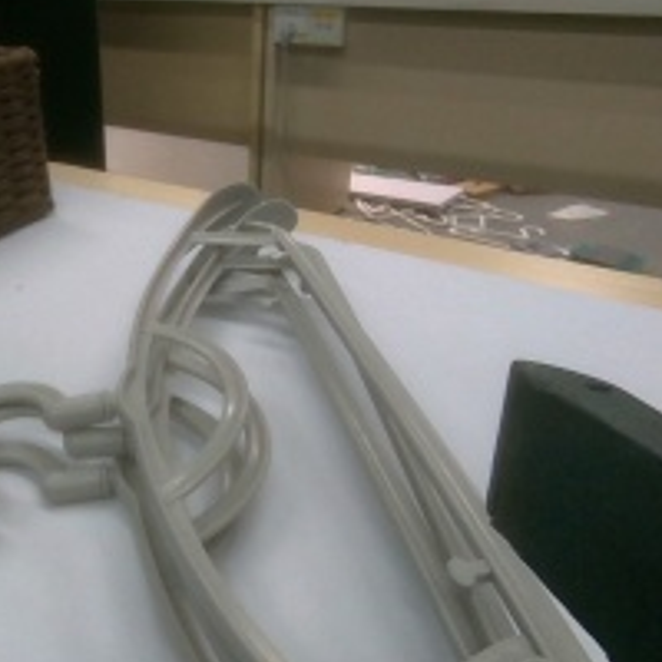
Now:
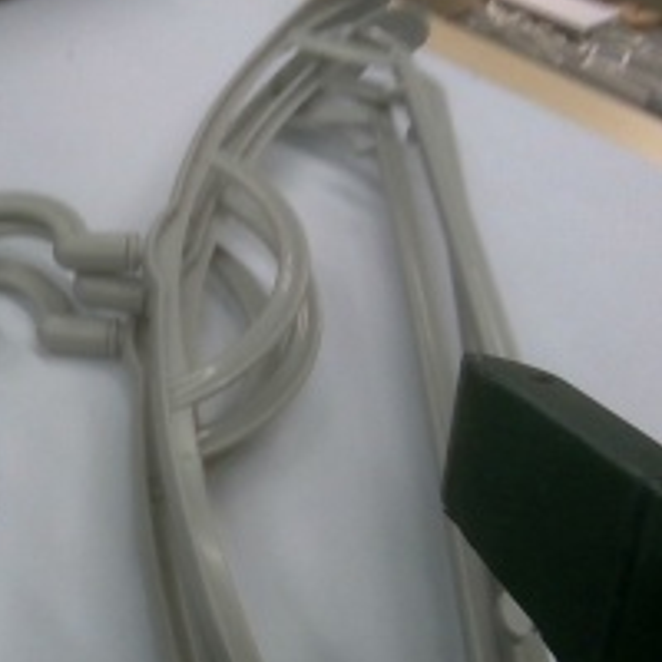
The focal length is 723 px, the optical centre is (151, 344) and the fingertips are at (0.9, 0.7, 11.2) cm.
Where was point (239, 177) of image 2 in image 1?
[178, 337]
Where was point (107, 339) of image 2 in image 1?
[100, 481]
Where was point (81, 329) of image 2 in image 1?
[77, 477]
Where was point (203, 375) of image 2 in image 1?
[185, 480]
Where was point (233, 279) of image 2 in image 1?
[190, 417]
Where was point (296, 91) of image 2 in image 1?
[206, 275]
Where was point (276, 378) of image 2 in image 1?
[243, 476]
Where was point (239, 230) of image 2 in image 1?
[187, 379]
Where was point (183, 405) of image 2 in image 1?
[174, 499]
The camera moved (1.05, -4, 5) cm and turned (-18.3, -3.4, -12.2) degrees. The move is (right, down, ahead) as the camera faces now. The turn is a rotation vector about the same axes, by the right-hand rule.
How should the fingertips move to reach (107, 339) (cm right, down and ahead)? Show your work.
Match in image 1: (100, 481)
Lens distortion: small
With the camera's turn undone = (100, 481) rotated by (18.3, 3.4, 12.2) degrees = (140, 240)
Parallax in y = 240 - 339 = -99 px
Pixels from centre = 240 - 344 = -104 px
Depth = (focal length * move down - pixels from centre * move ahead) / parallax = (723 * (-4) - (-104) * 5) / (-99) = (-2892 - (-520)) / (-99) = -2372 / (-99) = 24.0 cm
Right of the camera = (x - centre x) * depth / focal length = (107 - 151) * 24.0 / 723 = -1.5 cm
Down from the camera = (y - centre y) * depth / focal length = (339 - 344) * 24.0 / 723 = -0.2 cm
From the fingertips = (right, down, depth) - fingertips = (-1.5, -0.2, 24.0) - (0.9, 0.7, 11.2) = (-2.4, -0.9, 12.8) cm
Between the fingers? no
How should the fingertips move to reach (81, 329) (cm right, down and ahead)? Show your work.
Match in image 1: (77, 477)
Lens distortion: small
With the camera's turn undone = (77, 477) rotated by (18.3, 3.4, 12.2) degrees = (119, 232)
Parallax in y = 232 - 329 = -97 px
Pixels from centre = 232 - 344 = -112 px
Depth = (focal length * move down - pixels from centre * move ahead) / parallax = (723 * (-4) - (-112) * 5) / (-97) = (-2892 - (-560)) / (-97) = -2332 / (-97) = 24.0 cm
Right of the camera = (x - centre x) * depth / focal length = (81 - 151) * 24.0 / 723 = -2.3 cm
Down from the camera = (y - centre y) * depth / focal length = (329 - 344) * 24.0 / 723 = -0.5 cm
From the fingertips = (right, down, depth) - fingertips = (-2.3, -0.5, 24.0) - (0.9, 0.7, 11.2) = (-3.2, -1.2, 12.8) cm
Between the fingers? no
